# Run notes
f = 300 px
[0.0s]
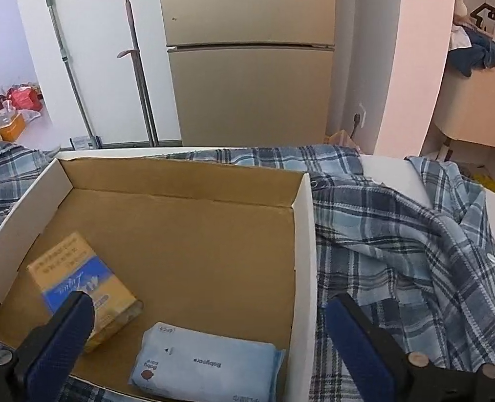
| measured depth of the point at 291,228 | 9.9 inches |
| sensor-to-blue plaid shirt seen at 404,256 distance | 8.5 inches |
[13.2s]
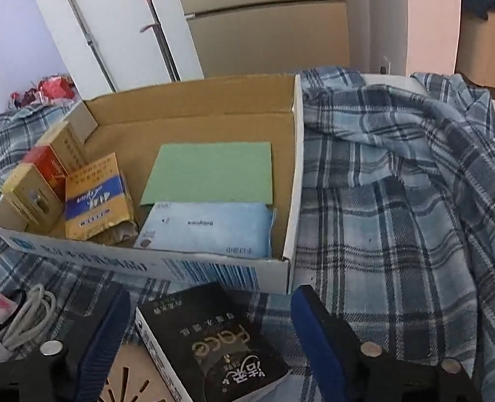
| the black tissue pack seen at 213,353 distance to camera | 4.5 inches |
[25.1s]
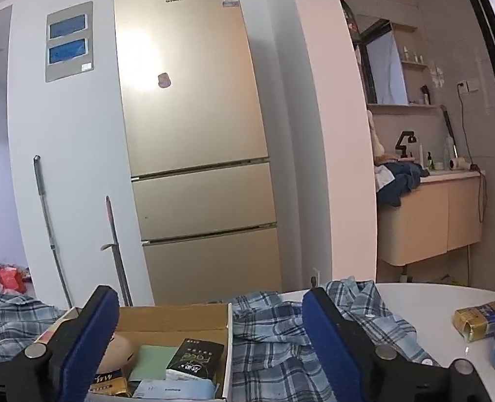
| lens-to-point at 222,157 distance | 43.4 inches |
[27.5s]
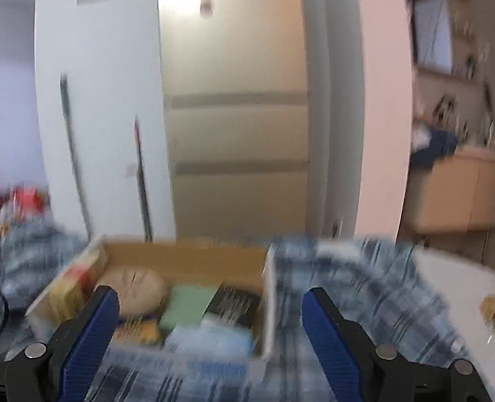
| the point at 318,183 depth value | 66.7 inches |
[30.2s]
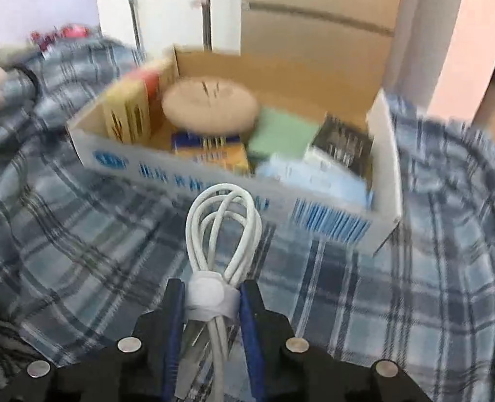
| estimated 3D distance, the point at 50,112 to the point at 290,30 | 34.8 inches |
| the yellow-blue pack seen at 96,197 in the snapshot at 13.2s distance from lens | 8.2 inches |
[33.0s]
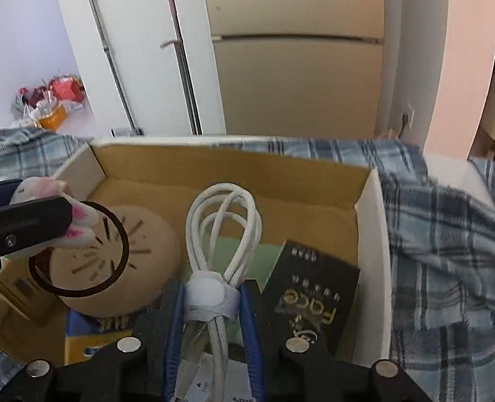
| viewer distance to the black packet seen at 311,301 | 5.7 inches |
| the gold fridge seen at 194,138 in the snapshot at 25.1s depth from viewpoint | 42.6 inches |
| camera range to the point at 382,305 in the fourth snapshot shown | 10.8 inches |
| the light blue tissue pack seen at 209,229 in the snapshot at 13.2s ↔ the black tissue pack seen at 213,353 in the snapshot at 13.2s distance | 2.8 inches |
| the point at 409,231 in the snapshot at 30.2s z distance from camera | 8.3 inches |
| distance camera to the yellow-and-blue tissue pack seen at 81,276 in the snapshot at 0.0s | 7.1 inches |
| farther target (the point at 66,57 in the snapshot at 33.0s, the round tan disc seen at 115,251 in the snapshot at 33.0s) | The point at 66,57 in the snapshot at 33.0s |
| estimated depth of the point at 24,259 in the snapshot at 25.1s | 112.2 inches |
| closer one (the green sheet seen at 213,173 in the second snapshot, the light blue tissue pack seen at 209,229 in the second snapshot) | The light blue tissue pack |
